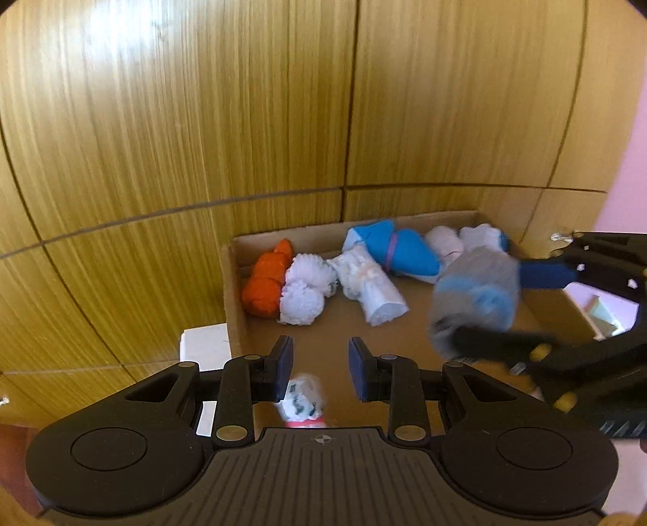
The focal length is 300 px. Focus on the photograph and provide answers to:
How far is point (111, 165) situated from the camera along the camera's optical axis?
8.94 inches

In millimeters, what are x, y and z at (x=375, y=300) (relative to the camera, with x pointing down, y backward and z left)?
(20, -243, -47)

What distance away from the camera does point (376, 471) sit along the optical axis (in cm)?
4.9

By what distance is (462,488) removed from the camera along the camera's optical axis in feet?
0.14

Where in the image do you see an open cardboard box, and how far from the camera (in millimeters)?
[232,298], 229 millimeters

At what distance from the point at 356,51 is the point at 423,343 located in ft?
0.87

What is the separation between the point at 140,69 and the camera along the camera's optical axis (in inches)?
7.01

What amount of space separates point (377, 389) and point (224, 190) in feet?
0.80

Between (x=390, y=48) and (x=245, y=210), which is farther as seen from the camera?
(x=245, y=210)

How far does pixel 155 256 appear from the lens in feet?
0.97

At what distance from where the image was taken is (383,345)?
9.88 inches

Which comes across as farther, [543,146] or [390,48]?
[543,146]

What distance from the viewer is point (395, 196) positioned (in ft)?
1.06

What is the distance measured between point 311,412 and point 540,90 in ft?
1.39

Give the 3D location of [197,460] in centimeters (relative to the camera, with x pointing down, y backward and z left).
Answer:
(3.7, -4.9, 2.4)

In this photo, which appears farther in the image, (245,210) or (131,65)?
(245,210)

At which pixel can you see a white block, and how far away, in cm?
(203, 347), 24.9 cm

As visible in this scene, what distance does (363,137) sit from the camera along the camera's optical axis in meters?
0.27

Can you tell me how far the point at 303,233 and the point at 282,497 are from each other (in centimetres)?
27.7
